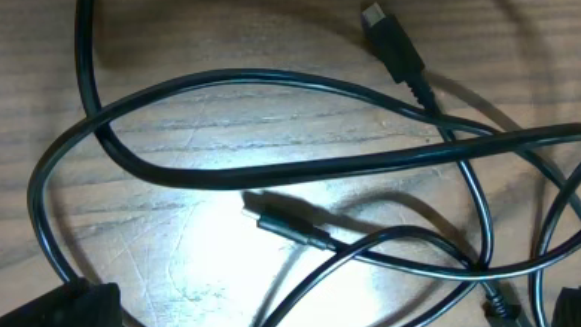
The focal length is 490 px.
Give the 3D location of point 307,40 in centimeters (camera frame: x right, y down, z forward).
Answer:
(0.6, -4.0, 15.8)

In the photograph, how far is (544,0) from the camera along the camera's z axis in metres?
0.16

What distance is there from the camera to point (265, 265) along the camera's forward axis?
179 mm

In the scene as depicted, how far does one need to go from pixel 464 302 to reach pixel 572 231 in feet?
0.17

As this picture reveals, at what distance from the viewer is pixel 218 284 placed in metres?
0.18

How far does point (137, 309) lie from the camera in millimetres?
180

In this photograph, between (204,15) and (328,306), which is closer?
(204,15)

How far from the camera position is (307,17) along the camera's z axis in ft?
0.51

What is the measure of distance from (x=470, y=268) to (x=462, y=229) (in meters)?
0.02

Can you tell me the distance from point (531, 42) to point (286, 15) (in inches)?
3.45

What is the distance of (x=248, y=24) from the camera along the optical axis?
0.507 feet

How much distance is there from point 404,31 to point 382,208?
64mm

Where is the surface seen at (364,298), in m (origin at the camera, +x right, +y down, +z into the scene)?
(0.029, 0.052, 0.187)

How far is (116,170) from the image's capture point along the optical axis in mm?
165

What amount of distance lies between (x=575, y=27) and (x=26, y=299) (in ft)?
0.71

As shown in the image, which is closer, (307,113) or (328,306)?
(307,113)

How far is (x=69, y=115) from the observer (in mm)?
159

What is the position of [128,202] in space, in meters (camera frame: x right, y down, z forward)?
(-0.053, 0.013, 0.169)

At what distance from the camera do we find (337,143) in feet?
0.55

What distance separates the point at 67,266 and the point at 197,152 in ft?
0.19

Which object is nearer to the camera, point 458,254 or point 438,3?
point 438,3
